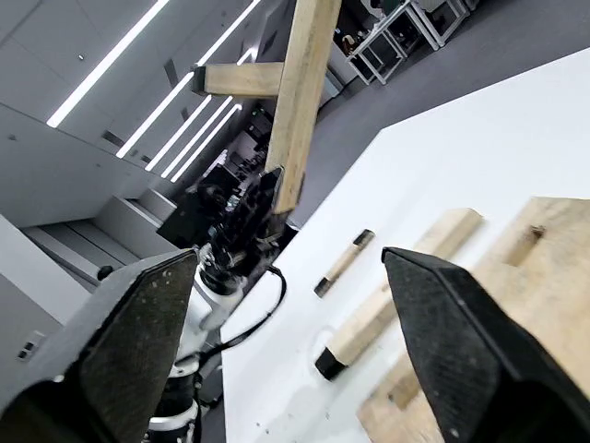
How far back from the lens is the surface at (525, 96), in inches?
Roughly 14.8 inches
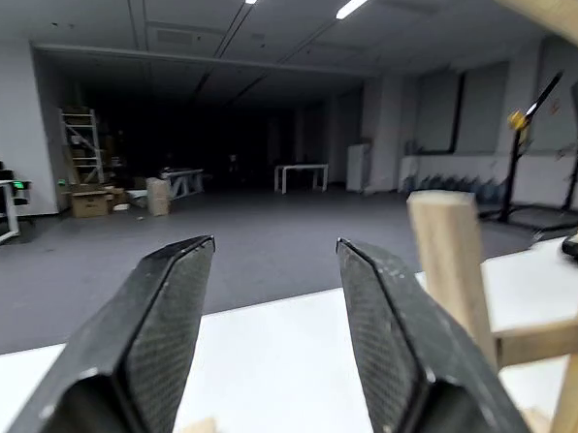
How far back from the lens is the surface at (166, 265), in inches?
Roughly 2.8 inches
